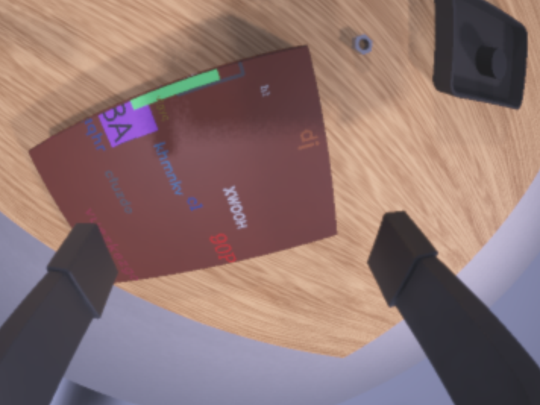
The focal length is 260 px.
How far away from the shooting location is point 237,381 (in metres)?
2.238

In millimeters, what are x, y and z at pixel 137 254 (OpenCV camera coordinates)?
(-101, 42, 178)

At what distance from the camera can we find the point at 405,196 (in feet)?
0.738

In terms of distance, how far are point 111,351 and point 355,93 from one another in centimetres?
256.9

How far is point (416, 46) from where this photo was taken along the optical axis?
15.1cm

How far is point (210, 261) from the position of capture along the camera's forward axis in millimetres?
190

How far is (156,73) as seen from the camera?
0.459 ft

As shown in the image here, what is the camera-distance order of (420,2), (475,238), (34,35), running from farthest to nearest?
(475,238)
(420,2)
(34,35)

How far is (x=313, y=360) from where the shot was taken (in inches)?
83.16

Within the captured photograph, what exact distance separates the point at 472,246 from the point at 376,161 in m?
0.261

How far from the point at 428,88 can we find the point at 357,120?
74 mm

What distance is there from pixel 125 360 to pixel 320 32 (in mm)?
2712

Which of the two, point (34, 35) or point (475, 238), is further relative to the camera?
point (475, 238)

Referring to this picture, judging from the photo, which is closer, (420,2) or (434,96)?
(420,2)

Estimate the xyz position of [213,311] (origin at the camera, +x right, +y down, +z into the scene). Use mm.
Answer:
(-63, 127, 276)

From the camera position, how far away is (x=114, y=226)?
0.162 meters

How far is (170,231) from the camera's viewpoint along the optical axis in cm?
17.0
